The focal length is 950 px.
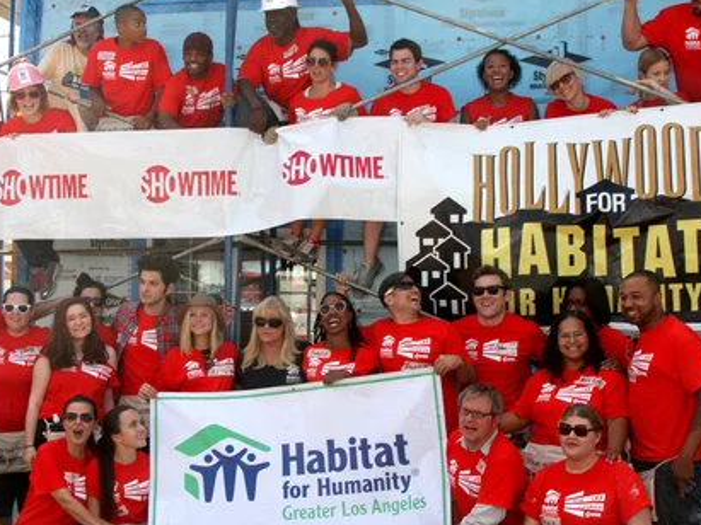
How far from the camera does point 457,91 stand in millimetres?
7590

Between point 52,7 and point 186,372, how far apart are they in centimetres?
430

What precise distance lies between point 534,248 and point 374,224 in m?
1.13

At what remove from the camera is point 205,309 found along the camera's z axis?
5682 millimetres

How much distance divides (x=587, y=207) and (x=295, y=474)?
7.76 ft

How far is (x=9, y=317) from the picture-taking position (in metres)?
5.98

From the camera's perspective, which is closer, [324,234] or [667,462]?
[667,462]

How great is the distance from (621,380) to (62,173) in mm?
3908

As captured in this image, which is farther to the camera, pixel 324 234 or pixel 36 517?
pixel 324 234

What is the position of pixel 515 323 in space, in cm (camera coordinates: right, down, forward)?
(95, 35, 550)

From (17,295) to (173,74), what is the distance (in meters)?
2.53

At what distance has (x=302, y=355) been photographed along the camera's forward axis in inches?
227

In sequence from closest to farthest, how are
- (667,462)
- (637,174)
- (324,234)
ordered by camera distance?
(667,462) < (637,174) < (324,234)

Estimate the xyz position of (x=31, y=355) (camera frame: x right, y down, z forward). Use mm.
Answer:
(-2017, 588, 5935)

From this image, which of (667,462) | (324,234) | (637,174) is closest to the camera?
(667,462)

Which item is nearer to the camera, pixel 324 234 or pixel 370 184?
pixel 370 184

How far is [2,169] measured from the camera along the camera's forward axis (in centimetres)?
660

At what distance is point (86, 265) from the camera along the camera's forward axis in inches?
316

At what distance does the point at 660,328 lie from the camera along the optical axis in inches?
195

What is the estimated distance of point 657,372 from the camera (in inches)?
192

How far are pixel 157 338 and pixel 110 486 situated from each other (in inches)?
37.6

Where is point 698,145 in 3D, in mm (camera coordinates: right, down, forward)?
(2050, -688, 5659)

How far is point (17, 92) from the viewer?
23.0ft
